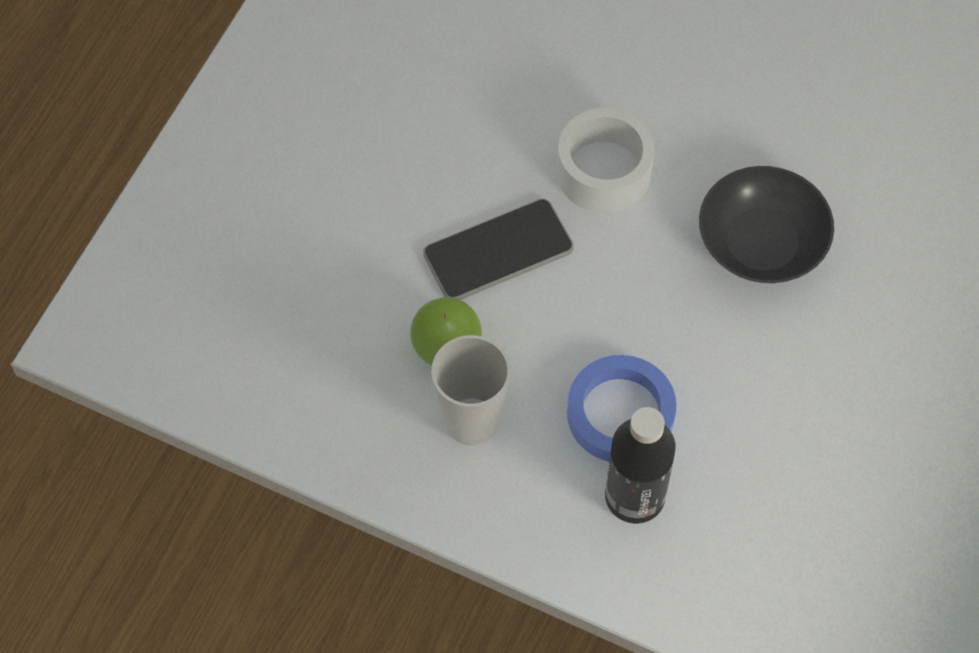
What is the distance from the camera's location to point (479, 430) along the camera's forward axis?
6.421ft

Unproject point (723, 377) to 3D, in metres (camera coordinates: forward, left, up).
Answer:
(2.032, -0.234, -0.051)

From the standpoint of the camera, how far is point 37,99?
9.786ft

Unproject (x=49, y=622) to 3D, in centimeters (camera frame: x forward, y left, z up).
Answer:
(261.9, 56.6, -38.0)

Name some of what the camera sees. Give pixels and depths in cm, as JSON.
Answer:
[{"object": "bowl", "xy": [766, 224], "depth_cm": 210.8}]

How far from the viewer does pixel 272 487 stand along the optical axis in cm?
199.8

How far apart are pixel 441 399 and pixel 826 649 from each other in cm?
42.9

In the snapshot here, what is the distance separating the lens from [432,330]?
1986 millimetres

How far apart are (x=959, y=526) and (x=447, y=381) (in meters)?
0.513

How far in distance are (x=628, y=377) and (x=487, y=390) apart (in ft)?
0.472

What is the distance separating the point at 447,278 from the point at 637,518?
1.054 ft

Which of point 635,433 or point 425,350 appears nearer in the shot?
point 635,433

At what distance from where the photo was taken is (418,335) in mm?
1994

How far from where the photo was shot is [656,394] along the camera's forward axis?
6.589ft

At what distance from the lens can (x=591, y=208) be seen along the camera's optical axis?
211.4 cm

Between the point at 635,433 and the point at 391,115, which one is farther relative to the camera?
the point at 391,115

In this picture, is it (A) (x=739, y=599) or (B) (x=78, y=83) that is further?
(B) (x=78, y=83)

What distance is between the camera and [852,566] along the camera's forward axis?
194.2 centimetres
